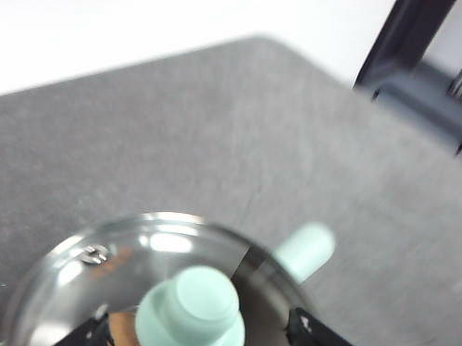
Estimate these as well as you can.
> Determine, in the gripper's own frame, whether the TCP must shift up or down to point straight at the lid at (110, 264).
down
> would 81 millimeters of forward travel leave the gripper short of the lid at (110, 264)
yes
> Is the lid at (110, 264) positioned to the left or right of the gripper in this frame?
left
